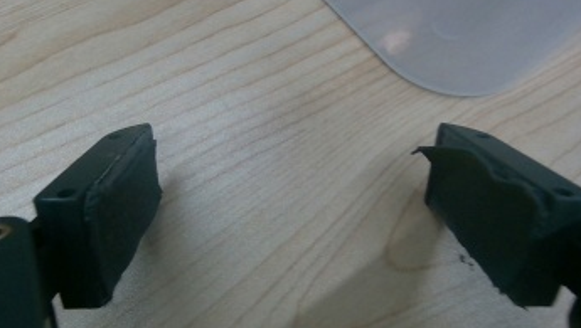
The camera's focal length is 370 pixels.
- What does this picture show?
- Two dark gripper fingers are held open above a light wood-grain surface, with part of a smooth, translucent greyish item at the top right.
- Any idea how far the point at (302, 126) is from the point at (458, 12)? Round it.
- 8 cm
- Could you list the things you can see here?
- Two dark gripper fingers, a wood-grain surface, a translucent greyish item
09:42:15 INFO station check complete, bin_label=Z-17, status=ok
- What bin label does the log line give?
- Z-17
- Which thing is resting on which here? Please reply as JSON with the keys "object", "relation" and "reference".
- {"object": "translucent greyish item", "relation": "on", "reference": "wood-grain surface"}
